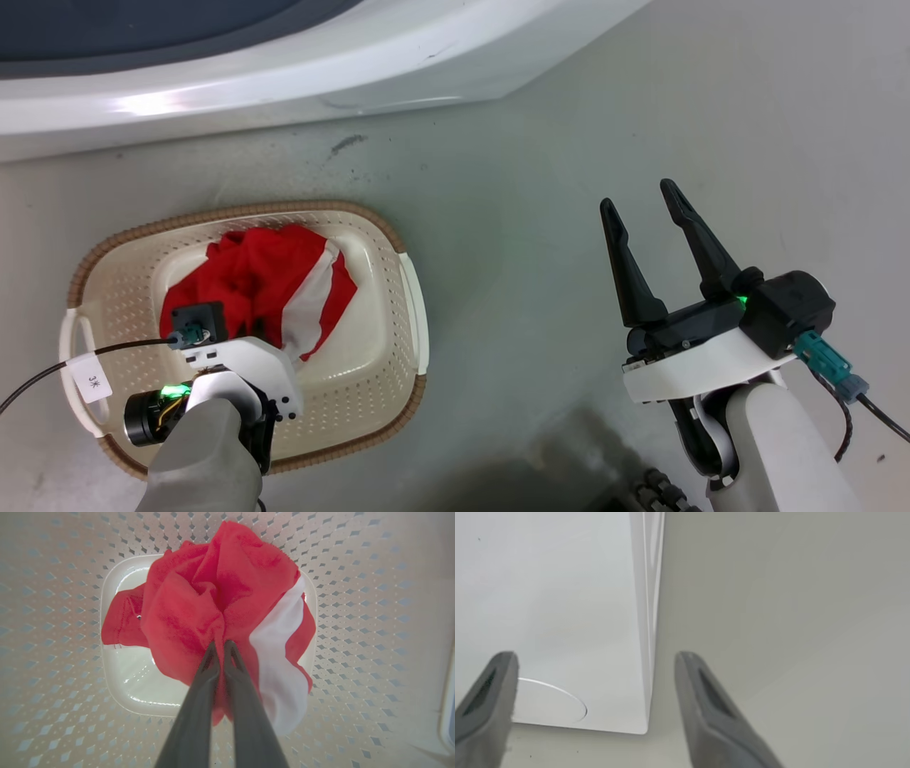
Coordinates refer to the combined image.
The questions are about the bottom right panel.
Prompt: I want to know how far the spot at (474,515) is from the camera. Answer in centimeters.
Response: Close to 18.5 centimeters.

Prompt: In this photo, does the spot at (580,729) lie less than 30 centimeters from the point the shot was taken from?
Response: no

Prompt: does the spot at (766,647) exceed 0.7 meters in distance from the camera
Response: no

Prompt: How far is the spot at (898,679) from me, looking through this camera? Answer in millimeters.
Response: Depth: 512 millimeters.

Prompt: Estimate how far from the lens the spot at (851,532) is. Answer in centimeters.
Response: Roughly 65.2 centimeters.

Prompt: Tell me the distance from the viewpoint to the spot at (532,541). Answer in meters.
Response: 0.201 meters or so.

